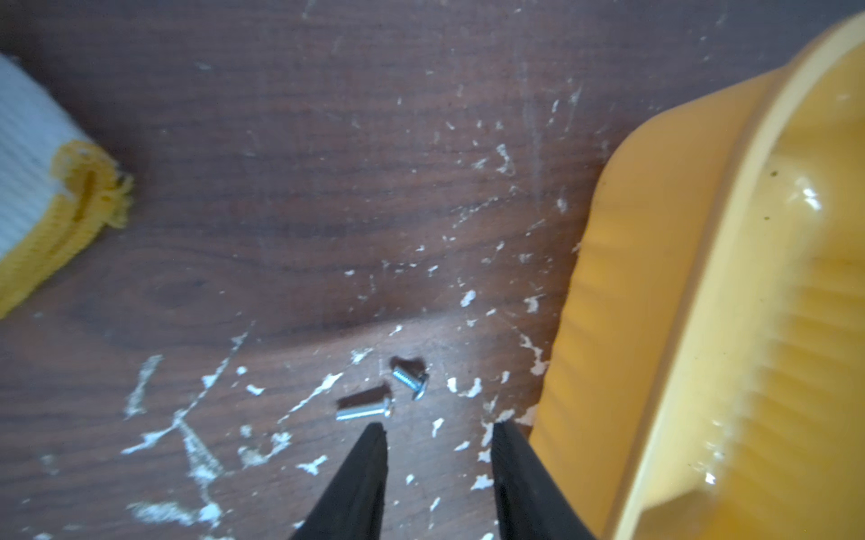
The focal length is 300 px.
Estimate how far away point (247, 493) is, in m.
0.130
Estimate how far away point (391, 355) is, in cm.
13.1
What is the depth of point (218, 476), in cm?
12.6
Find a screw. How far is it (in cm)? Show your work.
Location: (383, 407)
Opposite edges: (338, 410), (392, 406)
Apparent size = sqrt((392 - 338)^2 + (410 - 406)^2) = 54 px
Physical size ≈ 2.3 cm
Depth = focal length * physical size / apparent size = 300 * 2.3 / 54 = 12.8 cm
